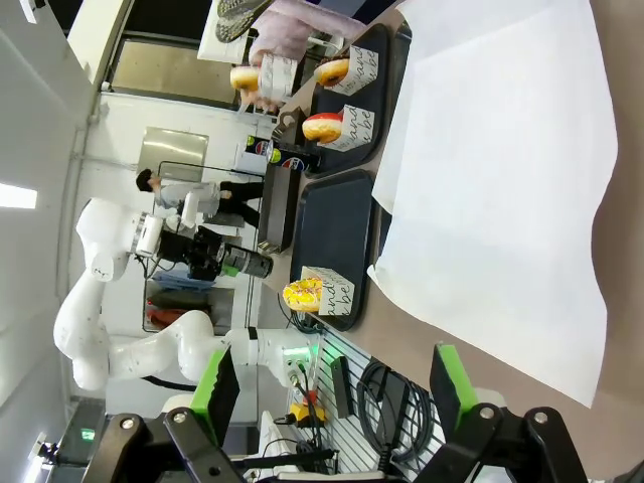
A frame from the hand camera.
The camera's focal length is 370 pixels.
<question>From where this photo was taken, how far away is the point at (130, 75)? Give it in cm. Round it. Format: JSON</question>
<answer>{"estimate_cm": 311}</answer>
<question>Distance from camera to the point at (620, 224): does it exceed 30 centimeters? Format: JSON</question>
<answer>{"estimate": false}</answer>
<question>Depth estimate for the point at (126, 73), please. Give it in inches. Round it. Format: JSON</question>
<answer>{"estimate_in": 122}</answer>
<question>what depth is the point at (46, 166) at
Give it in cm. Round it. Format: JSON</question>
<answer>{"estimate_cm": 232}</answer>
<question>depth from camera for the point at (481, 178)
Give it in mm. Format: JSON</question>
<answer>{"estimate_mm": 323}</answer>
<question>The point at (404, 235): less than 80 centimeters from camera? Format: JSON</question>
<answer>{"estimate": true}</answer>
